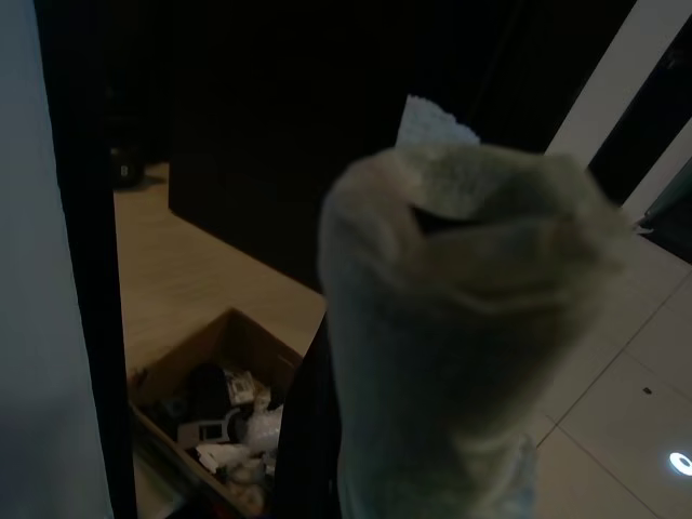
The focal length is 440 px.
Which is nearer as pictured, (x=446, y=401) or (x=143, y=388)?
(x=446, y=401)

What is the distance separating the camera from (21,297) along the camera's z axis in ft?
1.028

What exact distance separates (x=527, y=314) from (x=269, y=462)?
28.60 inches

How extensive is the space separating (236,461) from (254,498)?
0.066 meters

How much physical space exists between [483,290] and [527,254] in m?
0.012

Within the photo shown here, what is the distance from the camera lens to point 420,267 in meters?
0.087

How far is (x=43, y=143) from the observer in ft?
0.857

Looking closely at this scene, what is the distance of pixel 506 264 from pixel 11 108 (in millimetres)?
280

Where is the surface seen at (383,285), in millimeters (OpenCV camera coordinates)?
(7, 6, 85)

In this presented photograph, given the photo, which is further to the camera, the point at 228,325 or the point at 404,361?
the point at 228,325

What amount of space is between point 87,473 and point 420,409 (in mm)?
557

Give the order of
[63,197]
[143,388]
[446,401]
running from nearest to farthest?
[446,401] → [63,197] → [143,388]

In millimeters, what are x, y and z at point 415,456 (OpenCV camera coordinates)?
(13, 38, 82)

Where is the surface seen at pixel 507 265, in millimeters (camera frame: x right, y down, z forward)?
(31, 2, 87)

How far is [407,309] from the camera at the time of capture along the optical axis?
0.084 meters

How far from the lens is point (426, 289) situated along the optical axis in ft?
0.276

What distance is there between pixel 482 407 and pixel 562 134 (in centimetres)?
86.2

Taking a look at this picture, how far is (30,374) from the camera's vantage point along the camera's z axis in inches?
14.08

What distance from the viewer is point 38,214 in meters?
0.285

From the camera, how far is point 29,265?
0.993ft

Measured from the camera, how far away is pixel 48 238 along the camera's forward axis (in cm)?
29.9

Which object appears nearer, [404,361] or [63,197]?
[404,361]

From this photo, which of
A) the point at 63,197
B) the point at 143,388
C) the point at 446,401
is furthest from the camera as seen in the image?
the point at 143,388
